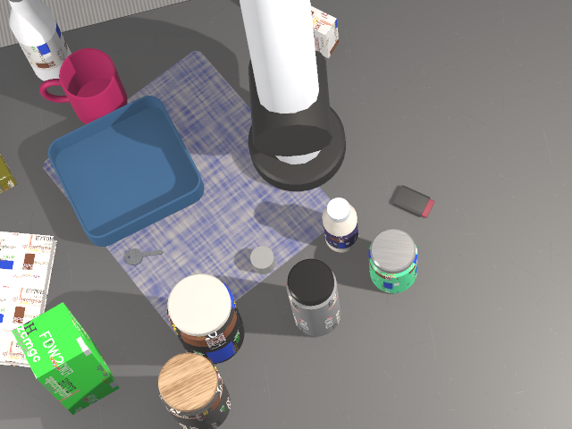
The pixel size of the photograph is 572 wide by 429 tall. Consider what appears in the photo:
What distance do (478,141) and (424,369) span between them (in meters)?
0.335

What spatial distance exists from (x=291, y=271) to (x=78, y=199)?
381 mm

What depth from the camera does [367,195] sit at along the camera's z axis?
6.601 feet

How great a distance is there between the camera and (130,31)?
83.79 inches

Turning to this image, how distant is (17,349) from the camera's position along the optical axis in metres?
1.952

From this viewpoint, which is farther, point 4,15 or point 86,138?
point 4,15

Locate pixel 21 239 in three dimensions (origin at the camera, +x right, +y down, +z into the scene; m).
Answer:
(-0.365, 0.035, 2.005)

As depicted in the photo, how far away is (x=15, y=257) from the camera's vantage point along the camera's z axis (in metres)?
1.997

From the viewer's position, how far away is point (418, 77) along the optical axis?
2.067 metres

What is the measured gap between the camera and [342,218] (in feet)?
6.183

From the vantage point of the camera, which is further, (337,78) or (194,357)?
(337,78)

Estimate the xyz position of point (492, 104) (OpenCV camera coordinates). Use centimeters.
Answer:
(28.9, -15.5, 204.5)

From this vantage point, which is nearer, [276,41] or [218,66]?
[276,41]

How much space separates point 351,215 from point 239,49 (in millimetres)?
347

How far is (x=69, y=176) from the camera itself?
80.82 inches

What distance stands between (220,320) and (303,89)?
0.998ft

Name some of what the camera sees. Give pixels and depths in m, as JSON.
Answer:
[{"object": "jar", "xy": [392, 261], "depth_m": 1.875}, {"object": "box", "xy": [65, 358], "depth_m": 1.750}]

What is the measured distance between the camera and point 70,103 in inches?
82.51
